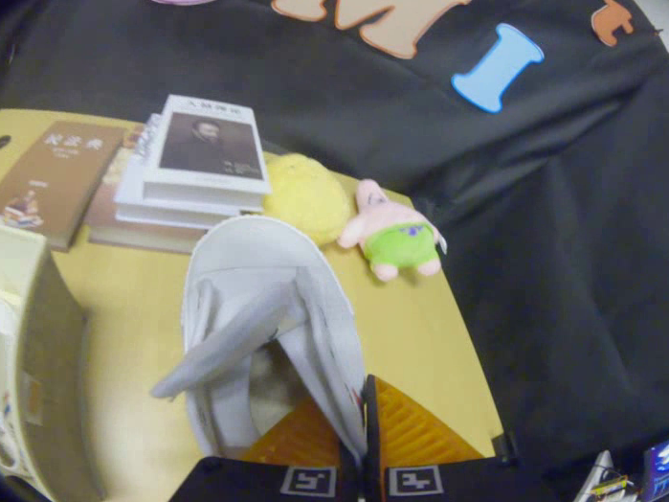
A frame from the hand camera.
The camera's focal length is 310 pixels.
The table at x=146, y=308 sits 33.7 centimeters from the camera.
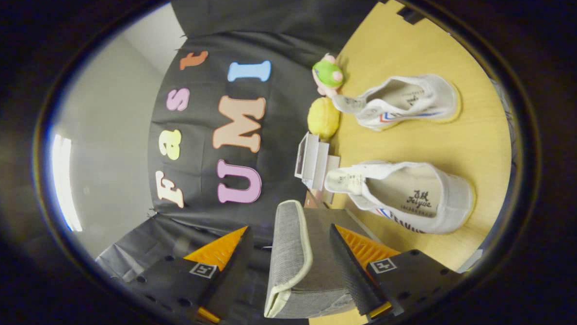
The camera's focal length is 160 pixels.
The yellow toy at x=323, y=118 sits 53.6 centimeters from the camera.
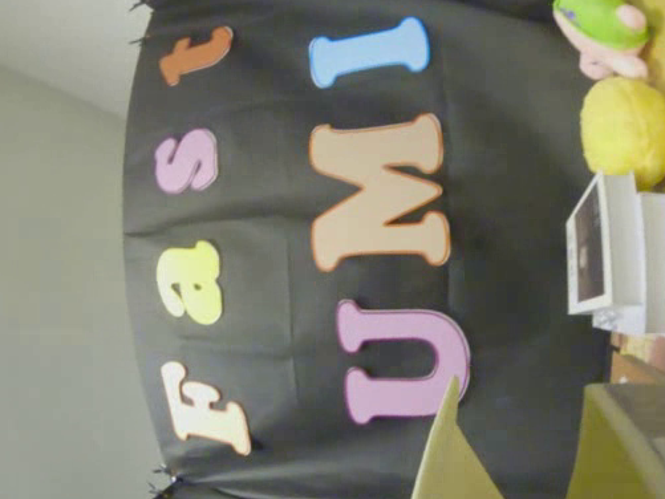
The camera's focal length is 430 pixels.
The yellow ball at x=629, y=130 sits 42.2 centimeters from the camera.
